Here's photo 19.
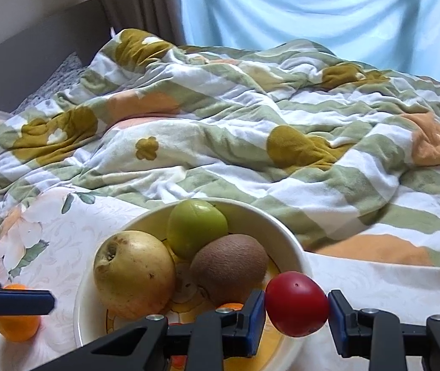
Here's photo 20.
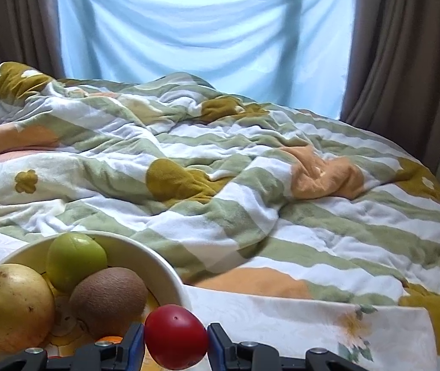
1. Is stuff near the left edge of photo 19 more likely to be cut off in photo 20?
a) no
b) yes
b
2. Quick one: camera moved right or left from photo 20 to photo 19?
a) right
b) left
b
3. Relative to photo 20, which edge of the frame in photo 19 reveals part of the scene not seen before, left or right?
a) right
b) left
b
